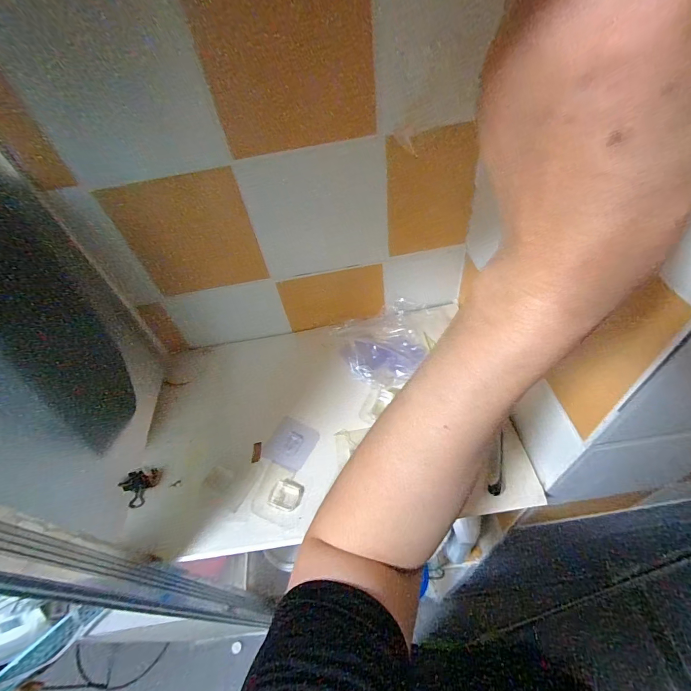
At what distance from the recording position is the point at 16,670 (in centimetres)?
57.7

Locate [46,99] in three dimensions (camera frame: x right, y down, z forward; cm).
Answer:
(-30.3, -24.9, 36.0)

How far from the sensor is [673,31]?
8.8 centimetres

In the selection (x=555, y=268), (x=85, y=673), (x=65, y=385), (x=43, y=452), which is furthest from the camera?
(x=85, y=673)

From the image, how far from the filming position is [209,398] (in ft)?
1.58

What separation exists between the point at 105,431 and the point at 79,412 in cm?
5.0

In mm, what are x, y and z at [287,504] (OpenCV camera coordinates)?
(-62, 169, 378)

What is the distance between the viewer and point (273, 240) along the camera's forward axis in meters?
0.44

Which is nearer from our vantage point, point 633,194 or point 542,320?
point 633,194

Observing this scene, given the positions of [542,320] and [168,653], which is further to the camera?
[168,653]

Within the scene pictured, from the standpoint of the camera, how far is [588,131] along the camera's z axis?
0.349 ft

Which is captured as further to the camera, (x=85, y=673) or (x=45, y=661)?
(x=85, y=673)

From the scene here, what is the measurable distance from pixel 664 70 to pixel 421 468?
180mm

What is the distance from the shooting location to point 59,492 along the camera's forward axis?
0.31m

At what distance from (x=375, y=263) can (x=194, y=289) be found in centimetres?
26.0

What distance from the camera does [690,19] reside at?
0.09m

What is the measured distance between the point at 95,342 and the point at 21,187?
164 millimetres

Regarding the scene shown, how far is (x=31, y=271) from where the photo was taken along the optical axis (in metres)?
0.34

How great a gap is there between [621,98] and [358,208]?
13.64 inches

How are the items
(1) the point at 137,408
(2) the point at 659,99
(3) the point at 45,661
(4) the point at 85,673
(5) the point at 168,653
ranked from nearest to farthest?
1. (2) the point at 659,99
2. (1) the point at 137,408
3. (3) the point at 45,661
4. (4) the point at 85,673
5. (5) the point at 168,653

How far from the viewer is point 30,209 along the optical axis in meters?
0.35

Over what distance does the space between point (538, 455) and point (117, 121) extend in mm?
605

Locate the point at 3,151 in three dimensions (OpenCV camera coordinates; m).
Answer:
(-0.315, -0.179, 0.327)
